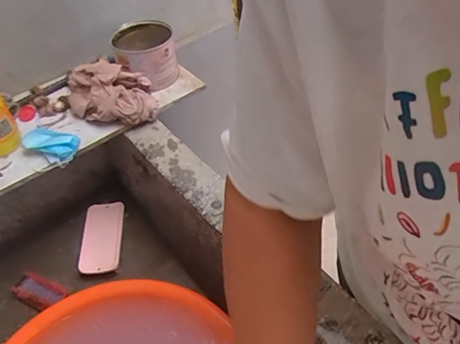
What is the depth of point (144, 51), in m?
0.646
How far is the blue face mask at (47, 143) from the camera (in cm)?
58.7
